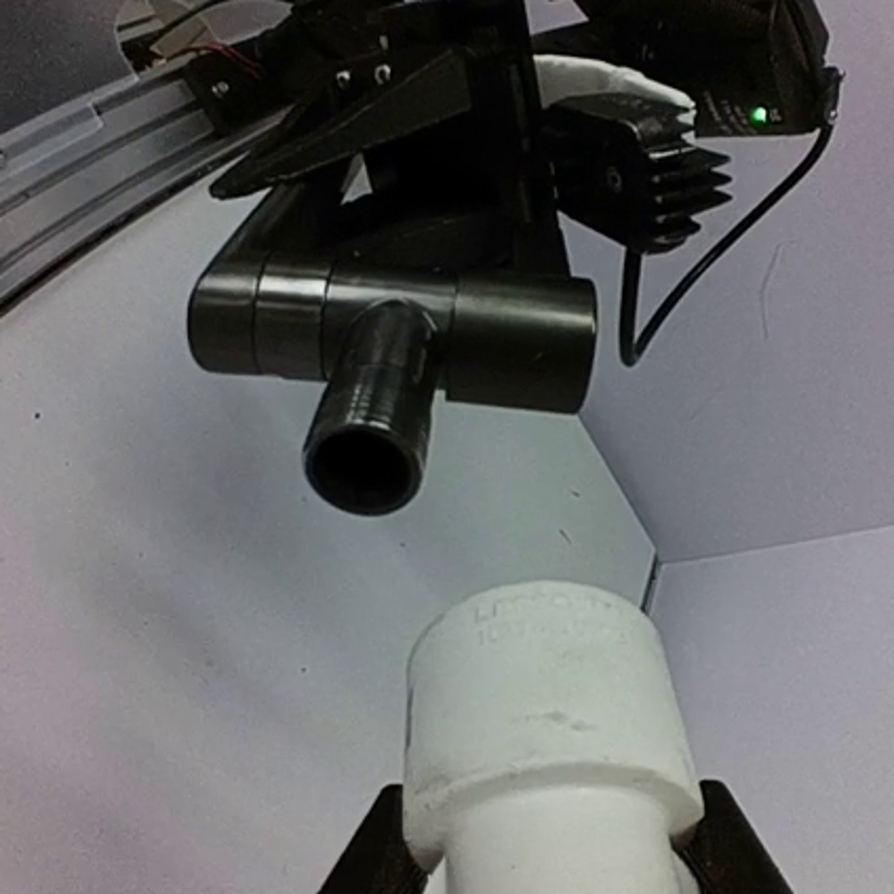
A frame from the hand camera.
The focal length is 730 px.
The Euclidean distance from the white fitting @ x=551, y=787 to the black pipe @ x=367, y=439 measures 7 cm.
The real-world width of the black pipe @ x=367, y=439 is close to 2 cm.
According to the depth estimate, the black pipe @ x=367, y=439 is 12 cm from the camera.
